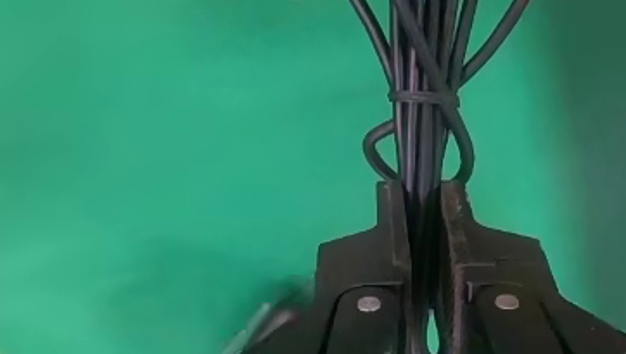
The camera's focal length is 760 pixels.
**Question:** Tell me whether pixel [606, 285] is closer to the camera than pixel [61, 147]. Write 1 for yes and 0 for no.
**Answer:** 0

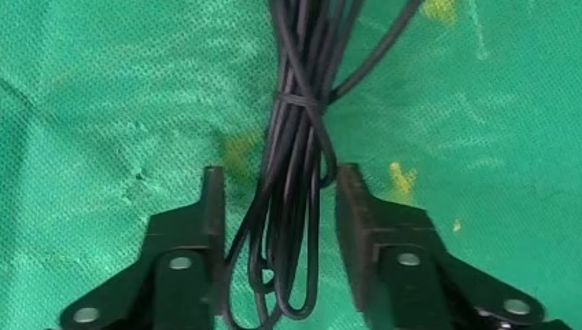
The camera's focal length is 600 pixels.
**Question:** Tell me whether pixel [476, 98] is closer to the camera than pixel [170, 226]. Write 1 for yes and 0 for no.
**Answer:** 0

